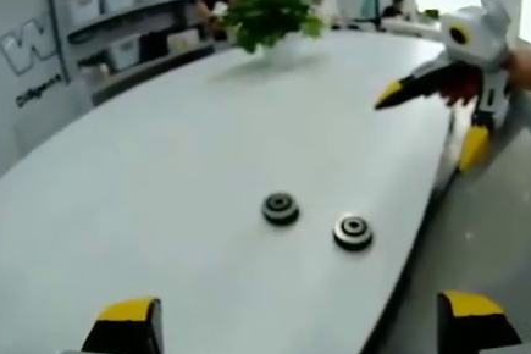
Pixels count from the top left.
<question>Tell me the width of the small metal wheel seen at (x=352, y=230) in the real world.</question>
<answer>roughly 4 centimetres</answer>
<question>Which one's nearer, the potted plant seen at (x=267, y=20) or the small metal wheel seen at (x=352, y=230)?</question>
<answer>the small metal wheel</answer>
